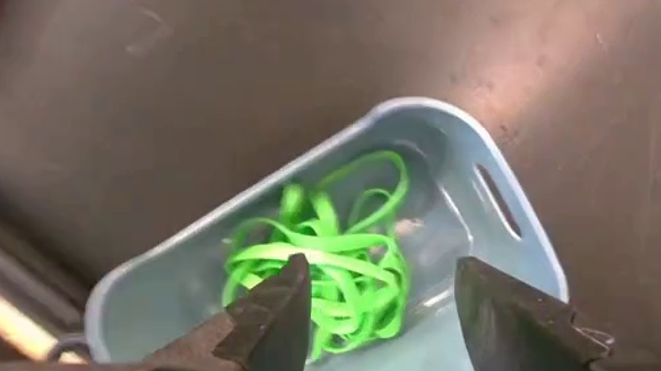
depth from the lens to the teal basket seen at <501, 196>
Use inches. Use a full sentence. Looking through the camera, the teal basket seen at <501, 196> is about 6.9 inches away.
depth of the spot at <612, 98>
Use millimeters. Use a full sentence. The distance between the lens and the spot at <612, 98> is 184 millimeters.
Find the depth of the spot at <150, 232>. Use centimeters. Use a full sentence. The estimated depth of the spot at <150, 232> from the camera is 20.6 centimeters.
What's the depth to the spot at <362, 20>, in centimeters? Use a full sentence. Along the camera's viewing axis, the spot at <362, 20> is 18.5 centimeters out.
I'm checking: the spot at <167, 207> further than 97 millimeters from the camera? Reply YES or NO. YES
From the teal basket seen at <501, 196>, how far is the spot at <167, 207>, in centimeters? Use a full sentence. As the crow flies, the teal basket seen at <501, 196> to the spot at <167, 207> is 15.0 centimeters.
